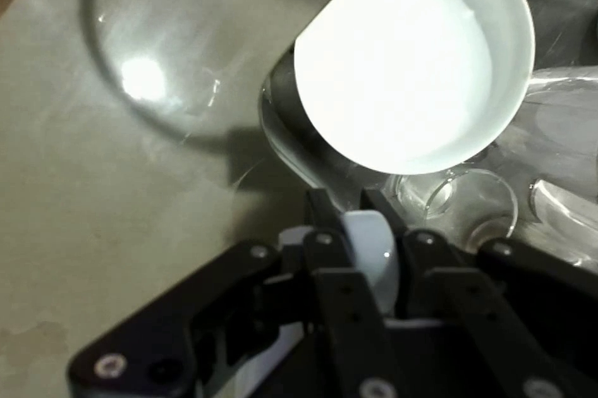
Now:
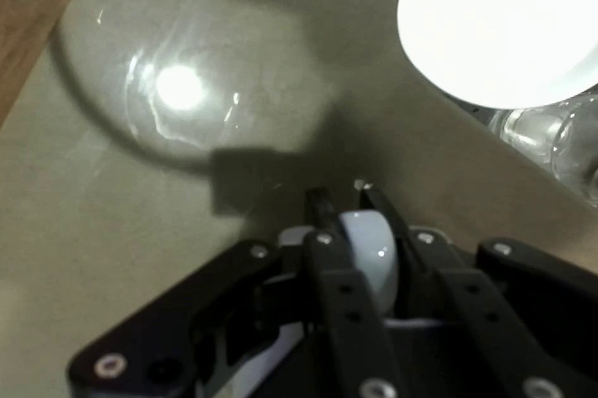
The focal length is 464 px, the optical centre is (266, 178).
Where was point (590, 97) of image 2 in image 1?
[467, 170]
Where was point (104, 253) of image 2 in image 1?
out of view
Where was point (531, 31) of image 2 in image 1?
[418, 109]
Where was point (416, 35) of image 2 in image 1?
[320, 99]
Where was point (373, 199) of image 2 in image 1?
on the gripper
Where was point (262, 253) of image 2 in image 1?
on the gripper
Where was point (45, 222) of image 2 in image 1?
out of view
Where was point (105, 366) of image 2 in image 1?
on the gripper
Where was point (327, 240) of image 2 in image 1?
on the gripper
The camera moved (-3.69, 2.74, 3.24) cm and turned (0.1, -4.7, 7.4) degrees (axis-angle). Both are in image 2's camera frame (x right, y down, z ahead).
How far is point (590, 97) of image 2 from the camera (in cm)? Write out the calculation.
In image 1: (467, 170)
Lens distortion: small
Corrected for the turn = (467, 170) rotated by (-0.1, 4.7, -7.4) degrees = (511, 141)
Parallax in x = 511 - 590 = -79 px
Pixels from centre = 511 - 266 = 245 px
Depth = (focal length × move right - pixels from centre × move ahead) / parallax = (464 × (-3.69) - 245 × 3.24) / (-79) = (-1712.16 - 793.8) / (-79) = -2505.96 / (-79) = 31.7 cm
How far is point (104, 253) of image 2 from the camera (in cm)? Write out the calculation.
In image 1: out of view, so can't triangulate
Depth by eye ≈ 19.5 cm
